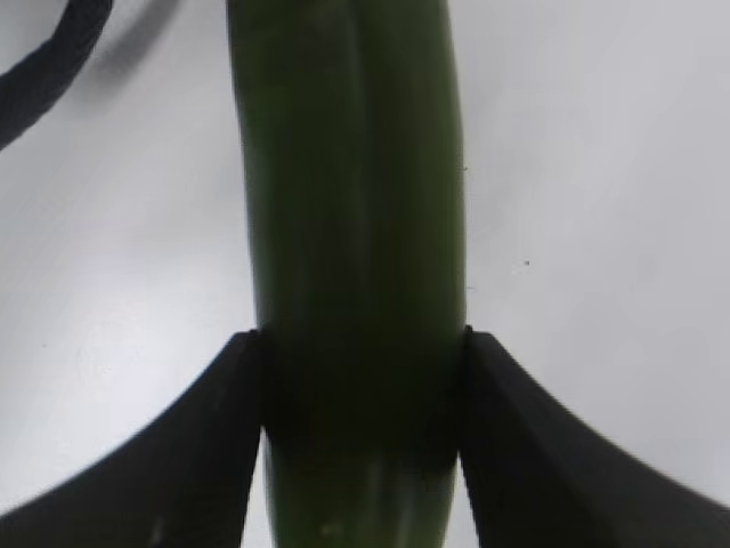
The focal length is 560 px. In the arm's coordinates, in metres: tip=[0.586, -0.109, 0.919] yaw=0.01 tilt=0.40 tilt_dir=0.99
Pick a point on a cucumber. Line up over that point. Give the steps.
Cucumber: pixel (346, 82)
Where the gripper would land: (362, 371)
Gap right in the image: about -0.007 m
Gap up in the image: about 0.057 m
Image right, in the arm's axes = (cos(yaw), sin(yaw)) = (cos(0.01), sin(0.01)) = (1.000, 0.010)
Image up, in the arm's axes = (-sin(yaw), cos(yaw)) = (-0.010, 1.000)
Move = gap right * image right + gap up * image up = -0.007 * (1.000, 0.010) + 0.057 * (-0.010, 1.000) = (-0.008, 0.057) m
Goal = tip + move = (0.586, -0.109) + (-0.008, 0.057) = (0.578, -0.052) m
Length of the move = sqrt((-0.008)^2 + 0.057^2) = 0.058 m
Lined up already (within 0.02 m)? 0.058 >= 0.02, so no
